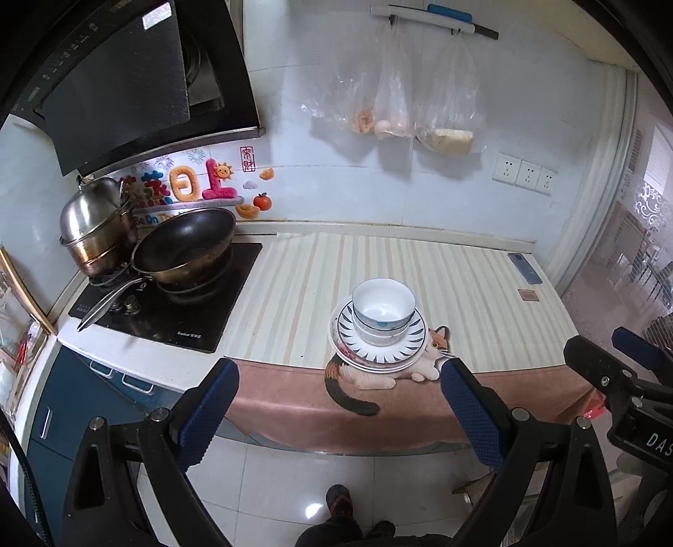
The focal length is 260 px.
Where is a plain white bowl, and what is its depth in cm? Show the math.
Position in the image: (384, 304)
Edge pixels: (353, 304), (415, 304)
Span in the image = 415 - 353 = 62 px
True span ≈ 11.7 cm
Distance = focal length × true span / span in the image = 260 × 11.7 / 62 = 49.1 cm
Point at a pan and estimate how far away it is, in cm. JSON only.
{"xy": [178, 255], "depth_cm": 65.8}
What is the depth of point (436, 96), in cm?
46.8
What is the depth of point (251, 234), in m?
0.842
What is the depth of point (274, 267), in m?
0.717
